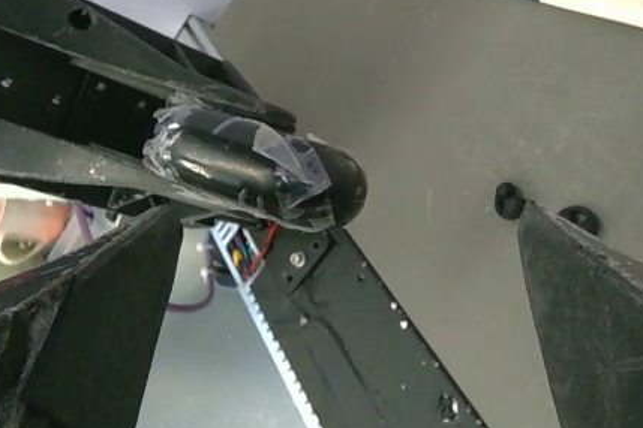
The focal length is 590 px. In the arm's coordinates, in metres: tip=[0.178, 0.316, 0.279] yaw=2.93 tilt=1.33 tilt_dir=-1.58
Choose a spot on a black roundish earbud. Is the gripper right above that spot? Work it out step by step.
Black roundish earbud: at (508, 201)
Going straight down, the gripper lands at: (637, 307)
Error right in the picture ≈ -0.069 m
Error up in the picture ≈ 0.074 m
Picture right, in the arm's axes = (cos(yaw), sin(yaw)) = (cos(2.93), sin(2.93)) = (-0.978, 0.210)
Picture up, in the arm's axes = (-sin(yaw), cos(yaw)) = (-0.210, -0.978)
Move = error right × picture right + error up × picture up = -0.069 × (-0.978, 0.210) + 0.074 × (-0.210, -0.978) = (0.052, -0.087) m
Target = tip + move = (0.178, 0.316) + (0.052, -0.087) = (0.230, 0.229) m
Distance to move = √(0.052² + (-0.087)²) = 0.101 m
Lined up (within 0.02 m)? 0.101 ≥ 0.02, so no
